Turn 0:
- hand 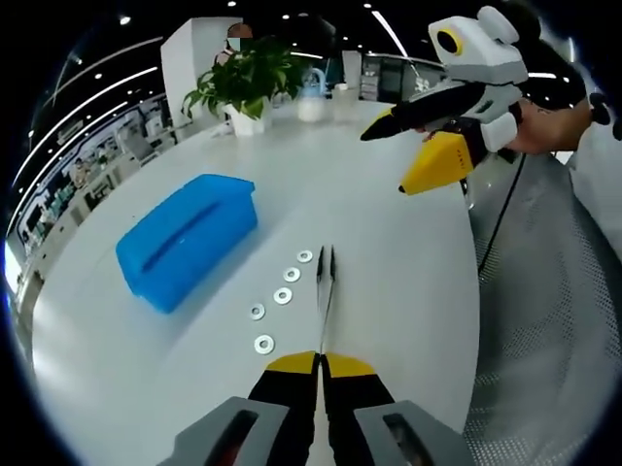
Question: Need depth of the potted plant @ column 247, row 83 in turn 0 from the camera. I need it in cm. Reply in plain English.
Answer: The depth is 38.1 cm.

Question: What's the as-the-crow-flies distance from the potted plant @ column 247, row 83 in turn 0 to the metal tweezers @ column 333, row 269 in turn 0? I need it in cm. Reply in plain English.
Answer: Straight line: 54.5 cm.

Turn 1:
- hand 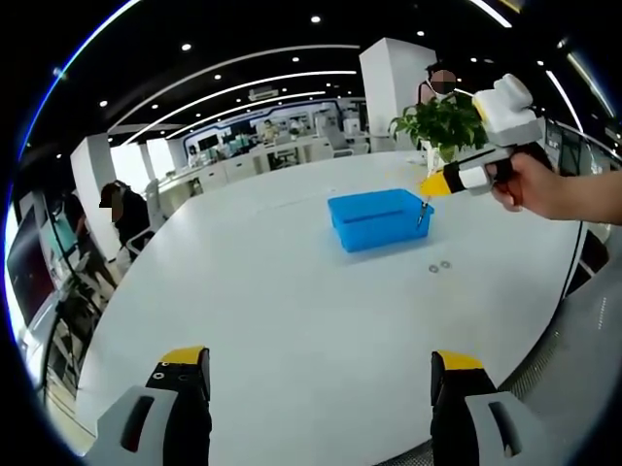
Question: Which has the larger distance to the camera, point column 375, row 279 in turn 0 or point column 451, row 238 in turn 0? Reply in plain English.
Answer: That's point column 451, row 238 in turn 0.

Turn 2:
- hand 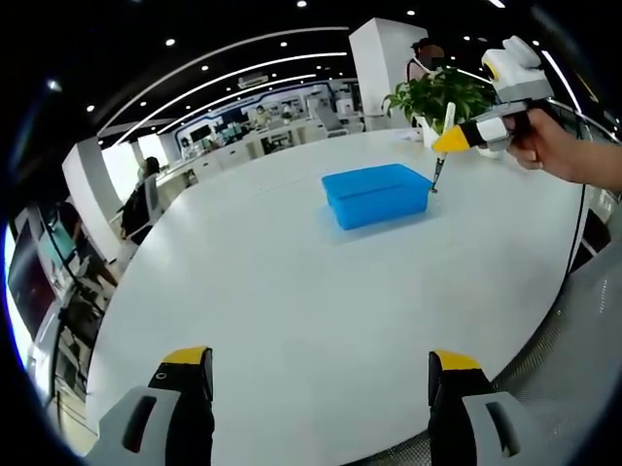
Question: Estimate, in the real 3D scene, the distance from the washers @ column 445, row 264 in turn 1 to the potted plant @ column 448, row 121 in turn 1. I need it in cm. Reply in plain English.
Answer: Around 50.7 cm, point to point.

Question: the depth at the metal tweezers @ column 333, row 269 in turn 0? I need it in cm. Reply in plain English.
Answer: 19.2 cm from the camera.

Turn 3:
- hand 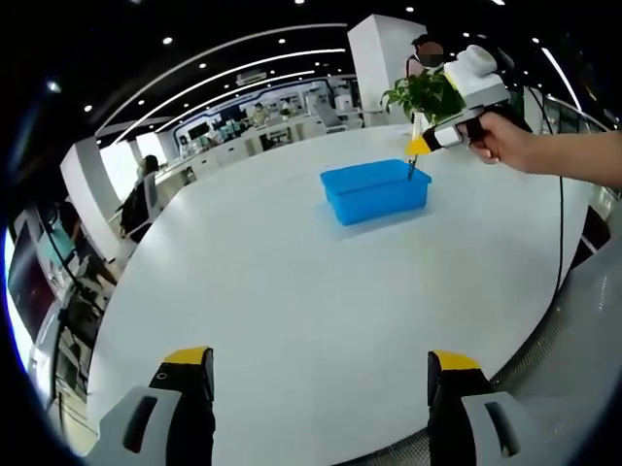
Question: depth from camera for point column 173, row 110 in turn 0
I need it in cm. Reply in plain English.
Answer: Around 178.7 cm.

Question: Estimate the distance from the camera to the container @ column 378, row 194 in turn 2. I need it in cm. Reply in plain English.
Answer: It's about 28.6 cm away.

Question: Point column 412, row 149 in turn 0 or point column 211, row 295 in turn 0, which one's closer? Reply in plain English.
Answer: I'd say point column 211, row 295 in turn 0.

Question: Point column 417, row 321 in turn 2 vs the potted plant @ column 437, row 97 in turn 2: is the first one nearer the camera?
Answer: yes

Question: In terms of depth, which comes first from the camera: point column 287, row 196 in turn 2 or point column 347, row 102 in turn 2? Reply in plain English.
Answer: Point column 287, row 196 in turn 2 is closer to the camera.

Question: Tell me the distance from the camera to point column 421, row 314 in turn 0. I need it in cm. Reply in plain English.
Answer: Around 16.1 cm.

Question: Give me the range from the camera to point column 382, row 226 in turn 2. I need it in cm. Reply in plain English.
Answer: I'd estimate 31.0 cm.

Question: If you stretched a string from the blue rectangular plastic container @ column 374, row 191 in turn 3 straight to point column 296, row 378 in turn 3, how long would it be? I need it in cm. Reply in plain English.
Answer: Estimated: 25.6 cm.

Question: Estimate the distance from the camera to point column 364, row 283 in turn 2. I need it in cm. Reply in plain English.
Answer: Approximately 23.4 cm.

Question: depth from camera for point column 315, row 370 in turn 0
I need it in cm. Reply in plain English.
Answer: Its depth is about 8.7 cm.

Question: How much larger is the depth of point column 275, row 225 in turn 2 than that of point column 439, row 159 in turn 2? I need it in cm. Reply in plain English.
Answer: Roughly 17.2 cm farther from the camera.

